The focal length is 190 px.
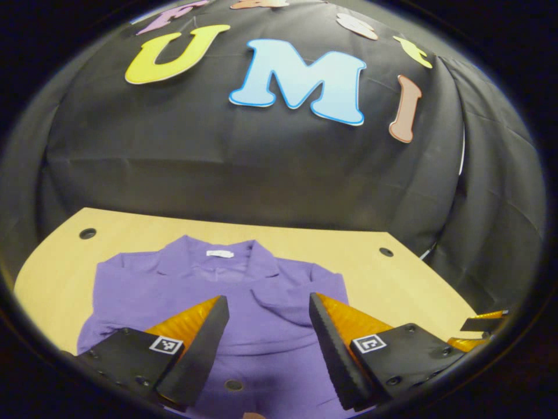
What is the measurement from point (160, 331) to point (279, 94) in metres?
0.546

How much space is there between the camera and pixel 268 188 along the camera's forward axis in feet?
1.694

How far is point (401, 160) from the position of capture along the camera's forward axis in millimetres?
435

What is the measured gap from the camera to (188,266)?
317 millimetres

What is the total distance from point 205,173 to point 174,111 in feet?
0.812

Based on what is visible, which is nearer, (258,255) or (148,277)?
(148,277)

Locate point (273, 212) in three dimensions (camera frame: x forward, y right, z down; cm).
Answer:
(55.3, -1.6, 1.1)

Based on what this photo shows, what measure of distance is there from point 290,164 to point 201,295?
402 millimetres

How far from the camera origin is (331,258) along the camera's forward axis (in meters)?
0.442

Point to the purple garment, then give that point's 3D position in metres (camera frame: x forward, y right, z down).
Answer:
(246, 302), at (0.261, -0.050, 0.170)

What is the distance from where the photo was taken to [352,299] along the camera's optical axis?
31.0 cm

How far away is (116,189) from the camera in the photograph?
0.462 meters

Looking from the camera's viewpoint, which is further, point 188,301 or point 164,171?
point 164,171

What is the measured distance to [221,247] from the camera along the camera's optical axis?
1.352 ft

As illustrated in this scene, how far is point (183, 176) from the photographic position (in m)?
0.482

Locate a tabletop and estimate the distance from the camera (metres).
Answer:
(408, 285), 0.352 metres

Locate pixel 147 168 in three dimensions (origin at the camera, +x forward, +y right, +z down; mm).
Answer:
(457, -401, -148)

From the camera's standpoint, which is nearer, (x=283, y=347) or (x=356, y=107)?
(x=283, y=347)

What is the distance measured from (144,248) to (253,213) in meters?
0.327
